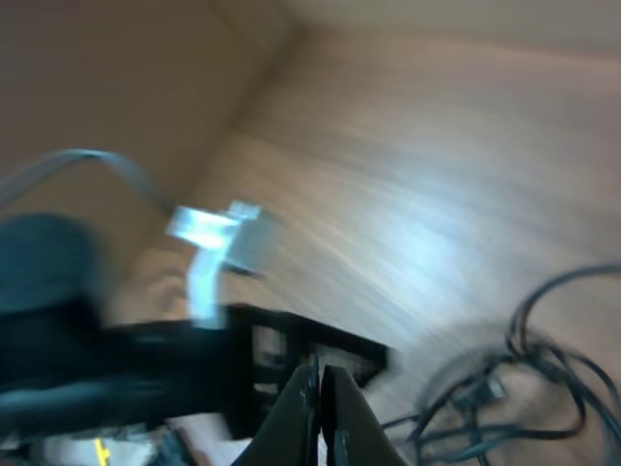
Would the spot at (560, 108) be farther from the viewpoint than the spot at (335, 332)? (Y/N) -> Y.
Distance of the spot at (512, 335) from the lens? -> Around 42.4 cm.
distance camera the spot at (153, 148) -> Depth: 84.9 cm.
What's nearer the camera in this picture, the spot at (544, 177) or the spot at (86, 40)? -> The spot at (544, 177) is nearer.
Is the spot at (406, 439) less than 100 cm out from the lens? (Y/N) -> Y.
